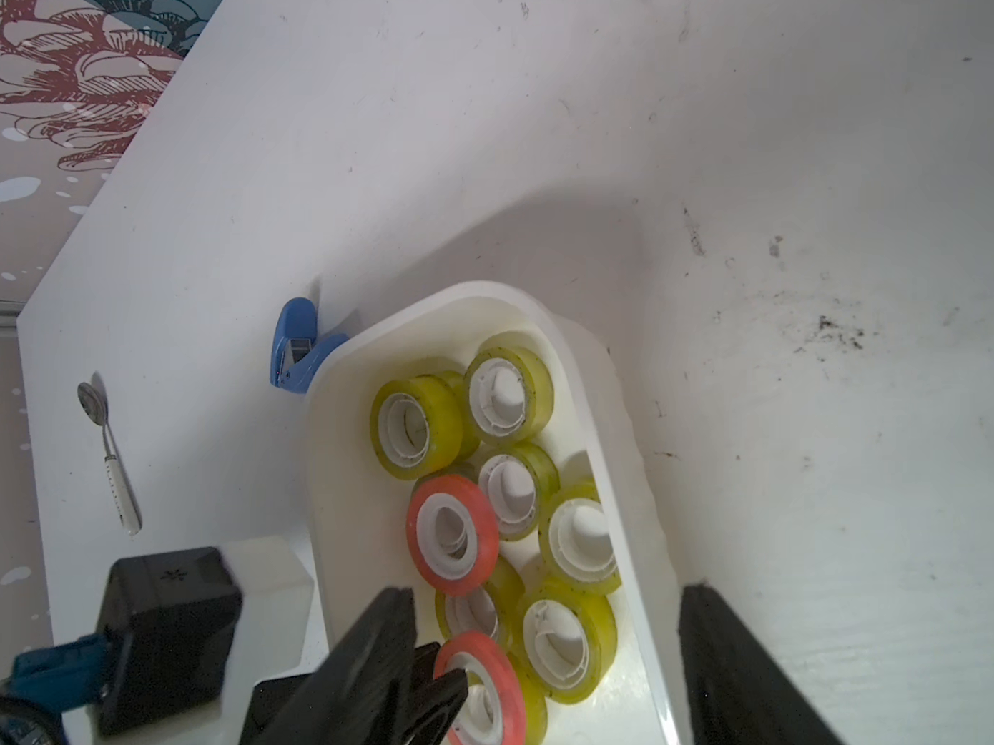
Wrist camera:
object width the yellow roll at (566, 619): 4.3 cm.
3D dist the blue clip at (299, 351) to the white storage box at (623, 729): 28.0 cm.
